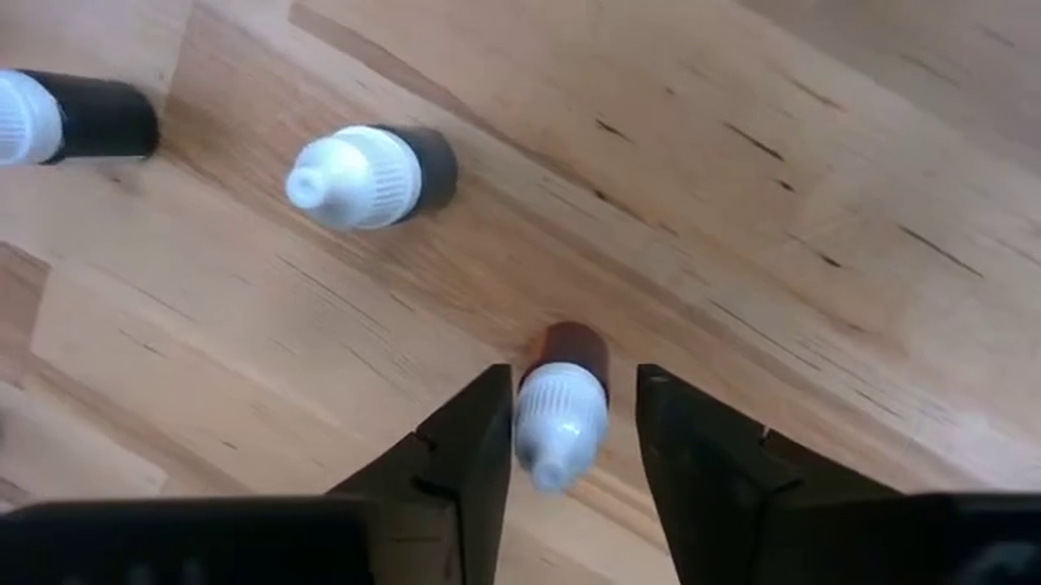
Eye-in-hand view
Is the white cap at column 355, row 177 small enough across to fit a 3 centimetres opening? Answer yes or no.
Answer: Yes
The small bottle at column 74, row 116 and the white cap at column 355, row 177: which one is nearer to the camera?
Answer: The white cap
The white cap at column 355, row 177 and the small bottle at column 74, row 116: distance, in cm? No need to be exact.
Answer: About 7 centimetres
